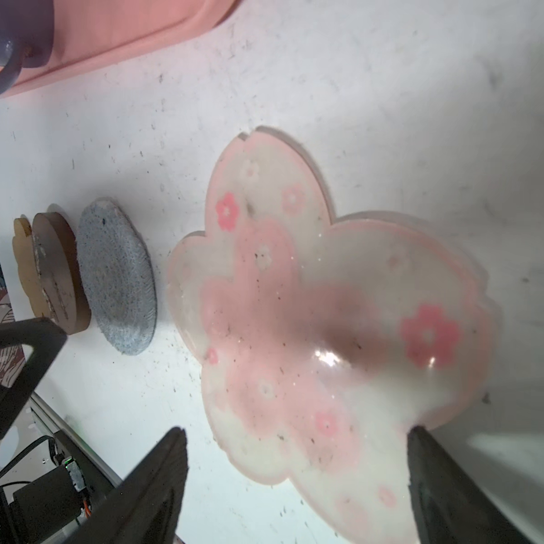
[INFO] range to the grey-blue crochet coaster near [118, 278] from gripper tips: 17.0 cm.
